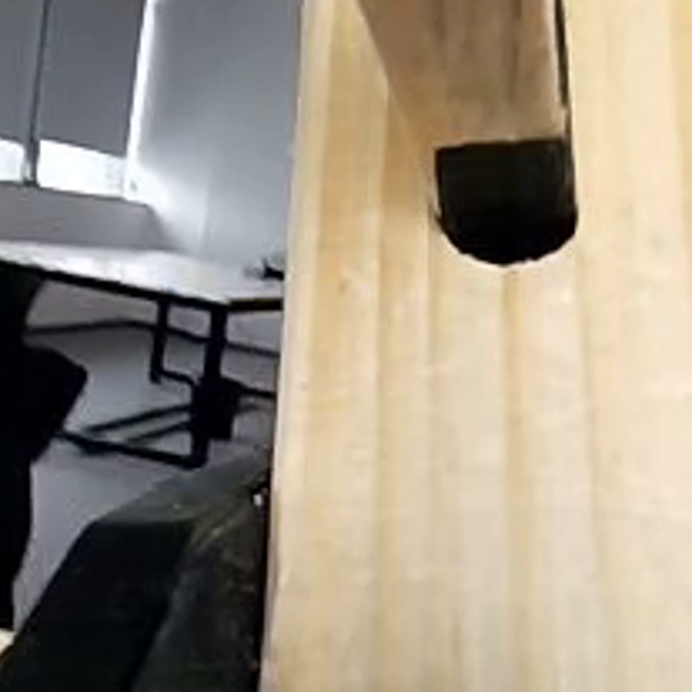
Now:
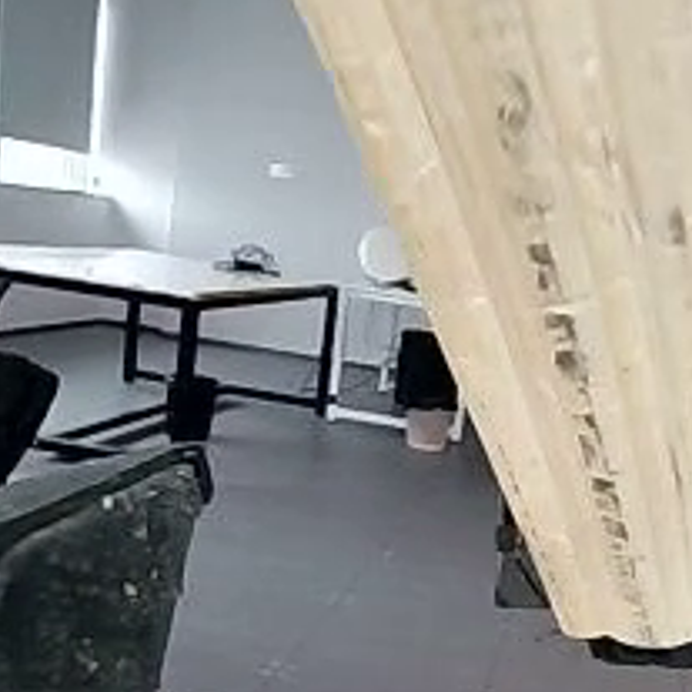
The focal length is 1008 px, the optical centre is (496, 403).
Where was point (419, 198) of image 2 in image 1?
moved
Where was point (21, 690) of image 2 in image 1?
on the gripper
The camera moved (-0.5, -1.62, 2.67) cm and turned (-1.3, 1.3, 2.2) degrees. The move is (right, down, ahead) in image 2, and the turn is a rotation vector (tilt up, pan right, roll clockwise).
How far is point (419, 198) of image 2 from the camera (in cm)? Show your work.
In image 1: it moved, so can't triangulate
Estimated depth: about 10.1 cm
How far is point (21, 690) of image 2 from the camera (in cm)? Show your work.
In image 1: it moves with the camera, so can't triangulate
Estimated depth: about 6.7 cm
